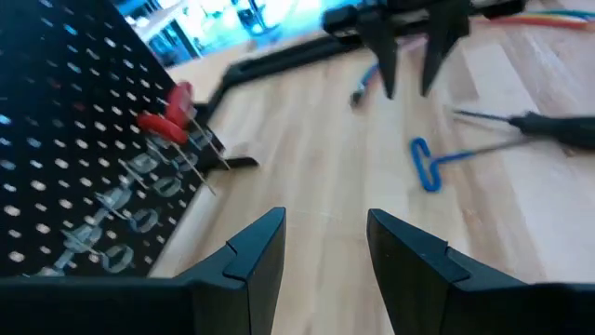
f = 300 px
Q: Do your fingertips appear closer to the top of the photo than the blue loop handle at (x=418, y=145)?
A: No.
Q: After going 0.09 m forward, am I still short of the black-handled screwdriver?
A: Yes.
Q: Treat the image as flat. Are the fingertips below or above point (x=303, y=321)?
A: Above.
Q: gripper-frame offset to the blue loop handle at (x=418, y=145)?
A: Right 0.12 m; down 0.03 m; forward 0.23 m.
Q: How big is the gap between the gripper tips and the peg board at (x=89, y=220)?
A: Roughly 0.27 m.
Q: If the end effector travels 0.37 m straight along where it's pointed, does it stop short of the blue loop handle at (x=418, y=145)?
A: No.
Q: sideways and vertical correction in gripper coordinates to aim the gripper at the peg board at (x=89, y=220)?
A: Left 0.21 m; down 0.08 m.
